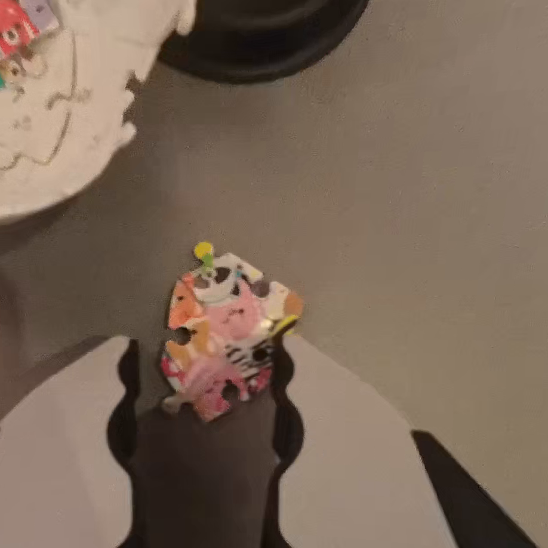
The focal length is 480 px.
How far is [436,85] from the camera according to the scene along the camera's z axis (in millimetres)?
179

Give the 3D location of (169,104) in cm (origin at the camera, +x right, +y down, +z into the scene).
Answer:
(-3.3, -4.9, 15.8)

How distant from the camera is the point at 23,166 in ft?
0.426

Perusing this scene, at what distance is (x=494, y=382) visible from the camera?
0.163m

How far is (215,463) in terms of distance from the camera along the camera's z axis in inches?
5.44

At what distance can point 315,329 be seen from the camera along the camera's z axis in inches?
6.07

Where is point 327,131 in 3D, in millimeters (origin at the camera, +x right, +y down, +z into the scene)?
(15, -41, 168)

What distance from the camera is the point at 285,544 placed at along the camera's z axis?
6.4 centimetres

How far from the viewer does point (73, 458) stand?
0.249 ft

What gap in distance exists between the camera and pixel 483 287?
0.169 meters

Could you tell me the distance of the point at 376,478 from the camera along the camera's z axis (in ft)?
0.260
